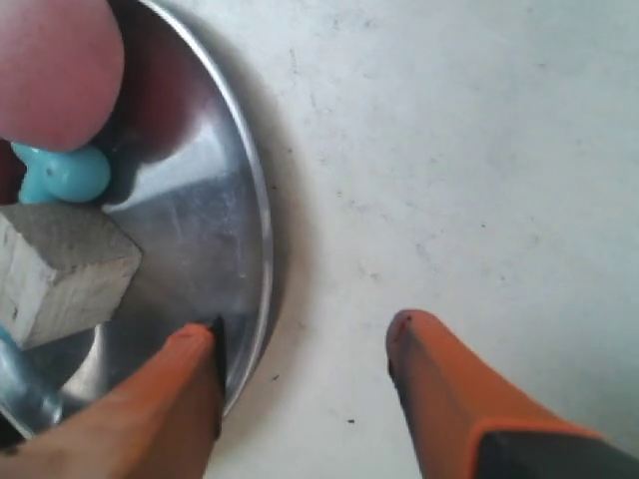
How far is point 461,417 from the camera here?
81 millimetres

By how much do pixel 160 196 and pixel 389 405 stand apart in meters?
0.151

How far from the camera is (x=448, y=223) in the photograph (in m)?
0.188

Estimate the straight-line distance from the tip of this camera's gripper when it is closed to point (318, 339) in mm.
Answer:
103

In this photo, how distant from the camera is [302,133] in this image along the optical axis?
0.702 ft

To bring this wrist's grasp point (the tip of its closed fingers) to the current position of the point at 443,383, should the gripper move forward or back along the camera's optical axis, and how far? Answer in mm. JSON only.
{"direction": "back", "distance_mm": 30}

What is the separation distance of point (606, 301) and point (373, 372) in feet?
0.303

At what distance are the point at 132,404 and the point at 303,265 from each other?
145 mm

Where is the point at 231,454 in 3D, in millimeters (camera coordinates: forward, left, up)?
(252, 44, -120)

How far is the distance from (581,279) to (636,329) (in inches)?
0.88

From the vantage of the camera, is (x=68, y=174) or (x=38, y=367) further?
(x=38, y=367)

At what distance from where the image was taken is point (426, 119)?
0.189 metres

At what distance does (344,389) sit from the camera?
216 mm

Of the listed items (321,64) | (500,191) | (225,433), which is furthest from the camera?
(225,433)

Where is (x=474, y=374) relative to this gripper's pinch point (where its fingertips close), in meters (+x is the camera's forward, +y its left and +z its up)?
(-0.032, -0.028, 0.004)

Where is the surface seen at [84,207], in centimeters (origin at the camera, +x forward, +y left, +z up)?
(26.0, 12.2, 0.6)

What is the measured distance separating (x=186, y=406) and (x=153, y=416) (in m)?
0.015

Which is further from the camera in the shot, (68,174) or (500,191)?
(68,174)

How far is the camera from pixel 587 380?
17.2 centimetres

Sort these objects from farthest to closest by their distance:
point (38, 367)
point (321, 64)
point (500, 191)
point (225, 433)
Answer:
point (38, 367) → point (225, 433) → point (321, 64) → point (500, 191)

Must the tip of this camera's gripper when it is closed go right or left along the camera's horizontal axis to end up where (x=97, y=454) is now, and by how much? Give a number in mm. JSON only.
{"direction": "left", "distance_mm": 27}

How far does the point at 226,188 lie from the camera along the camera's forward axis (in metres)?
0.231

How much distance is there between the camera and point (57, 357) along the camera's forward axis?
0.964 feet

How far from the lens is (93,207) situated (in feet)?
0.864

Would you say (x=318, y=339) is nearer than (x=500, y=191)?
No

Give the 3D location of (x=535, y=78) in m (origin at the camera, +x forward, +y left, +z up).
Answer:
(0.170, -0.075, 0.048)

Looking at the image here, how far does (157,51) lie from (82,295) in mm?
122
